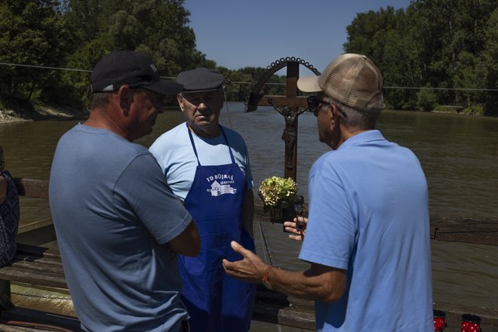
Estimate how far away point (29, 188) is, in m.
4.30
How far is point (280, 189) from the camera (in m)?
3.98
